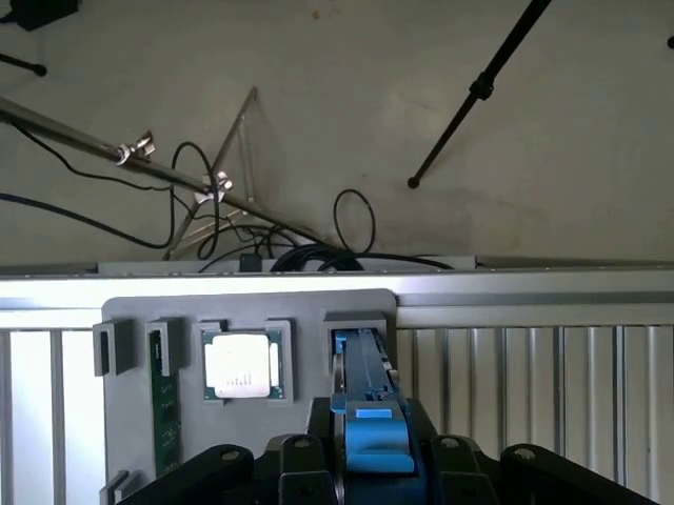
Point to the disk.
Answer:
[364,363]

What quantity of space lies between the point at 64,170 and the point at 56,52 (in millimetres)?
341

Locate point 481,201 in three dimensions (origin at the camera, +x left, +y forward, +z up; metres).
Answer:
(-0.393, 1.117, 0.151)

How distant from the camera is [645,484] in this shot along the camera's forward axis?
282 millimetres

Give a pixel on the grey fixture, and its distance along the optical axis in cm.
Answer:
(304, 315), 28.5 cm

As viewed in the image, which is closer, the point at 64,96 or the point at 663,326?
the point at 663,326

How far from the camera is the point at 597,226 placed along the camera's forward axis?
3.631ft

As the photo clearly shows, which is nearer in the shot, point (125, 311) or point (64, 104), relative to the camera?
point (125, 311)

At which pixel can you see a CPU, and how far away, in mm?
[245,365], 274 mm

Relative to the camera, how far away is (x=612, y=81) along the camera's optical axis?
1106 millimetres

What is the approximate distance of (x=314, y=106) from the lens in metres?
1.133

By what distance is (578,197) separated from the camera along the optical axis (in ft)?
3.635

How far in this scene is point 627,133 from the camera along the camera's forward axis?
1.103 metres

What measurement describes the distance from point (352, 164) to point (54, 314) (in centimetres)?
91.4

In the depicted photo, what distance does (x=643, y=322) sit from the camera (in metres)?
0.281

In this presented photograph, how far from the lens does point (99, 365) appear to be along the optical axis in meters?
0.268

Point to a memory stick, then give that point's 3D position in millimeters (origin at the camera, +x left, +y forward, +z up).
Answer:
[164, 406], at (113, 271, -99)

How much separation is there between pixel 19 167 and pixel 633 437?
57.94 inches

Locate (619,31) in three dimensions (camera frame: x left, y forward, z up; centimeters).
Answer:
(-76.5, 110.7, 61.2)

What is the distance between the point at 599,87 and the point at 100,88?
54.27 inches
